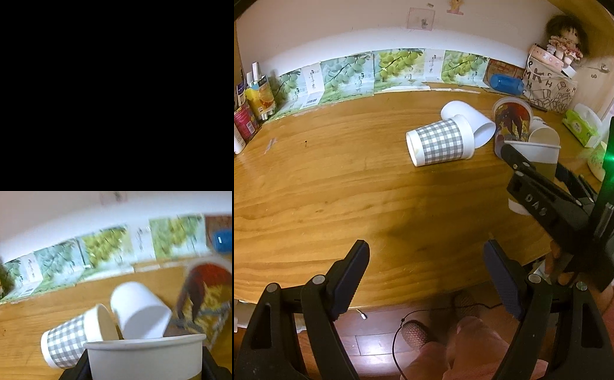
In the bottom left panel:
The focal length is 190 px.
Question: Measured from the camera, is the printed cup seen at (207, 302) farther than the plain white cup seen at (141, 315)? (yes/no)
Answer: No

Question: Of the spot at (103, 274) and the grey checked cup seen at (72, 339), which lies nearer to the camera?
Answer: The closer one is the grey checked cup seen at (72, 339).

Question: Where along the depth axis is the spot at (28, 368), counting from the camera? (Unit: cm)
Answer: Around 24.3 centimeters.

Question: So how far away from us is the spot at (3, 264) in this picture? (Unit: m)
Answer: Approximately 0.581 meters.

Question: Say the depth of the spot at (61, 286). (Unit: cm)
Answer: Around 49.2 centimeters.

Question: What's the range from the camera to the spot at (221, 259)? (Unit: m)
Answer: About 0.211 meters from the camera.

